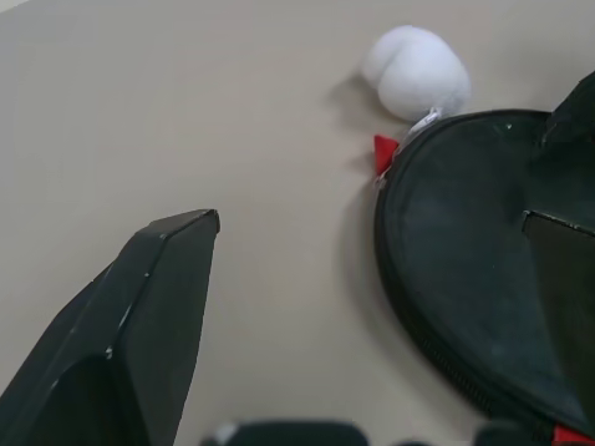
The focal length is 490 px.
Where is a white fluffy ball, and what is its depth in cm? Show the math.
Pixel: (420, 76)
Opposite edges: (379, 39), (453, 112)
Size in the image = √((453 - 379)² + (112 - 39)²) = 104 px
Physical size ≈ 6.0 cm
Distance = focal length · physical size / size in the image = 490 · 6.0 / 104 = 28.3 cm
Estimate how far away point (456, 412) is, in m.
0.18
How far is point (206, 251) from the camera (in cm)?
9.4
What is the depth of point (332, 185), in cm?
26.3
